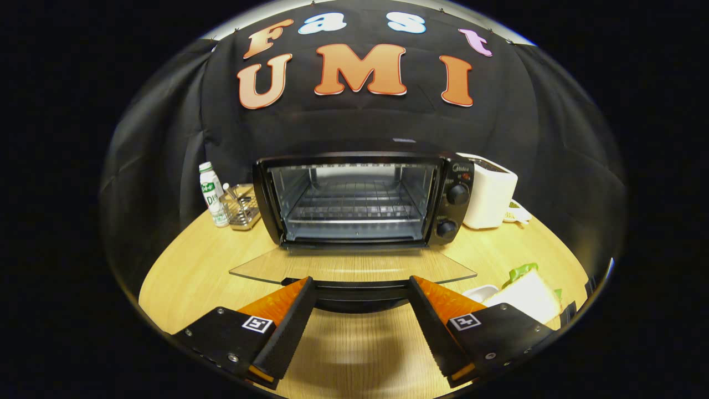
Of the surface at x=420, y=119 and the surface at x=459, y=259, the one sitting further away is the surface at x=420, y=119.
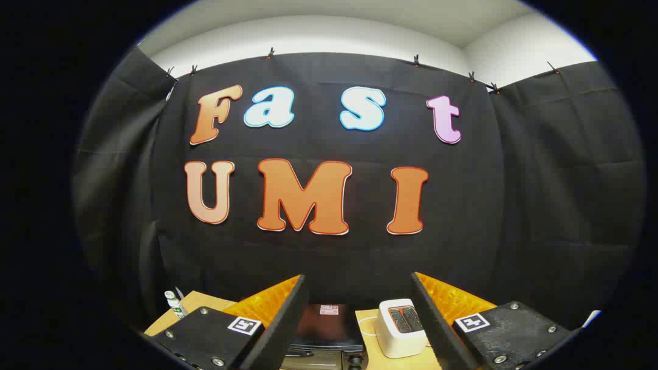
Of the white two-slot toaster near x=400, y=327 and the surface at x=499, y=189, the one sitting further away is the surface at x=499, y=189.
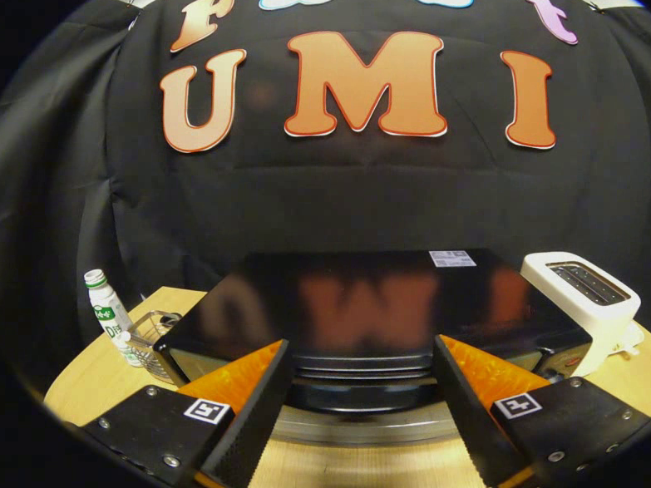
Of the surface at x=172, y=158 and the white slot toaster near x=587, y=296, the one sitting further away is the surface at x=172, y=158.
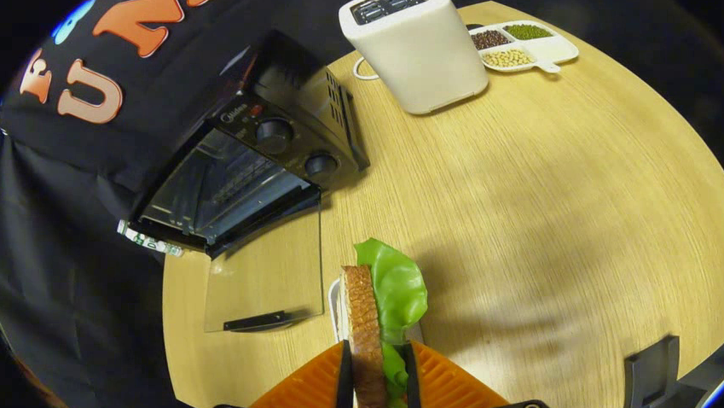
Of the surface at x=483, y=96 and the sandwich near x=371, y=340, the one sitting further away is the surface at x=483, y=96.
